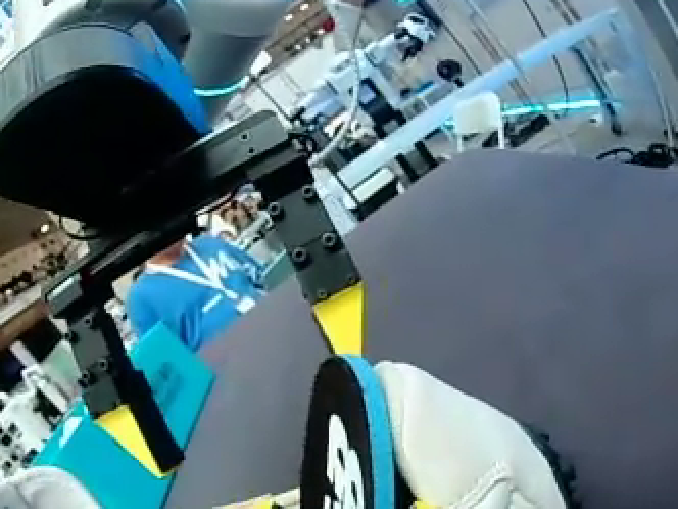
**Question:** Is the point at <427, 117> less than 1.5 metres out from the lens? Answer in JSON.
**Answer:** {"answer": false}

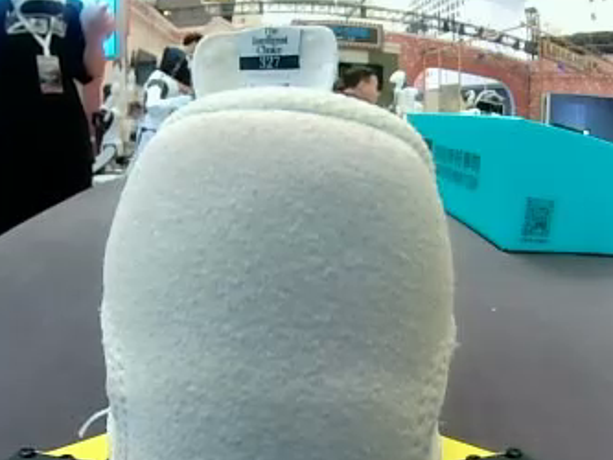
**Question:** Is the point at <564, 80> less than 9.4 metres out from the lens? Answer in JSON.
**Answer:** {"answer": true}

